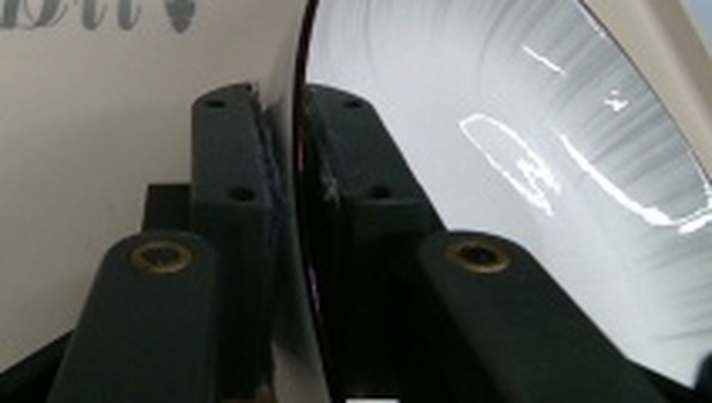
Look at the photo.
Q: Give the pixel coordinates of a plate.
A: 528,149
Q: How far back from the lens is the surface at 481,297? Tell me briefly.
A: 0.072 m, roughly.
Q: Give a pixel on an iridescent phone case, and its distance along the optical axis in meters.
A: I can't spot any iridescent phone case.
